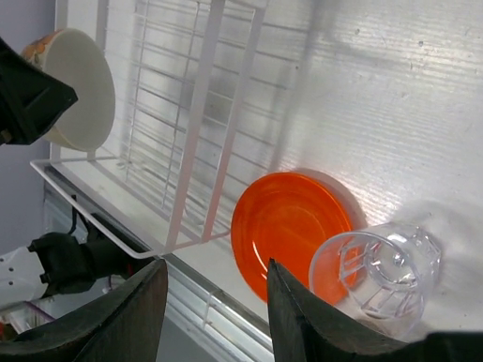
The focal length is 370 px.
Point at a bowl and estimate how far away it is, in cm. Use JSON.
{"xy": [81, 89], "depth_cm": 37.0}
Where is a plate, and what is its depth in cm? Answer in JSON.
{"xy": [292, 234], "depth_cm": 39.2}
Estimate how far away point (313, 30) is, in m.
0.34
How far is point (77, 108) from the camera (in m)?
0.37
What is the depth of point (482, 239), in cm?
28.4
